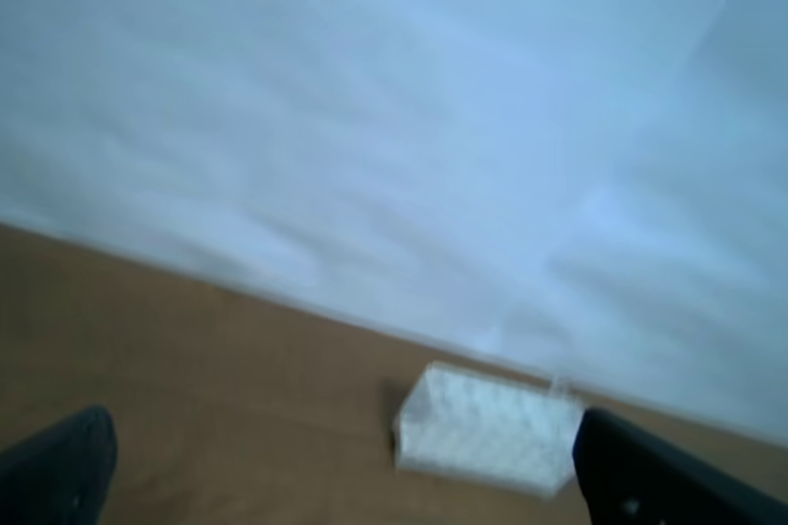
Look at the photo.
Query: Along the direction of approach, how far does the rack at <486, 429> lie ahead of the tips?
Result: Approx. 27.1 centimetres.
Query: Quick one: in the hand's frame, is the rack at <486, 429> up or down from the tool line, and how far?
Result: Go 27.0 centimetres down.
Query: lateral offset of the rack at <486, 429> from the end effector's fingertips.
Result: Approximately 12.2 centimetres to the right.
